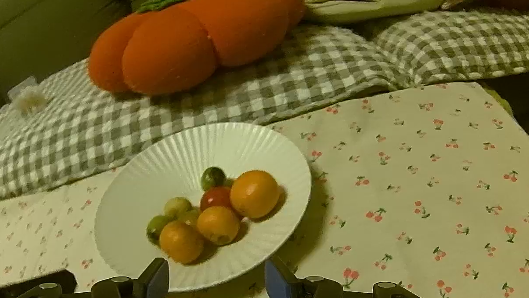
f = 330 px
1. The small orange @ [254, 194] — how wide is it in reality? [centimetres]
approx. 4.1 cm
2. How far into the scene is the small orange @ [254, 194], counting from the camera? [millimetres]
approx. 268 mm
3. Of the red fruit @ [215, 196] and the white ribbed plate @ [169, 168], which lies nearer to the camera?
the red fruit
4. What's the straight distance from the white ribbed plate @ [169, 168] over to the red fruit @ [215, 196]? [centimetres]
approx. 9.3 cm
